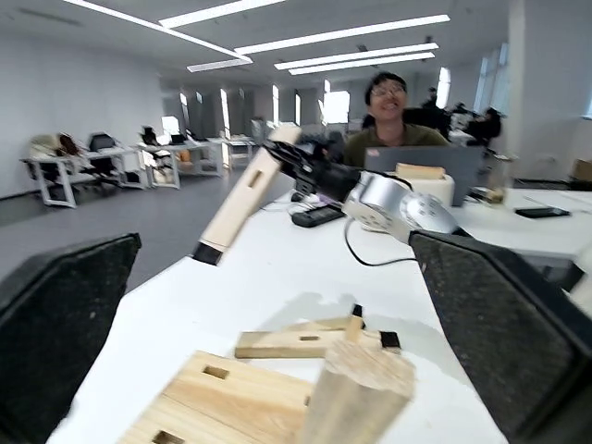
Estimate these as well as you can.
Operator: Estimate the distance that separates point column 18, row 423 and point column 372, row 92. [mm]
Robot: 1216
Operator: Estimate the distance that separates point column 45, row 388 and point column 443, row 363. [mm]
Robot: 442
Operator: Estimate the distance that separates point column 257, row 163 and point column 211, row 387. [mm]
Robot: 300
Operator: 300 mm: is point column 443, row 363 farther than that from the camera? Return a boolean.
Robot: True
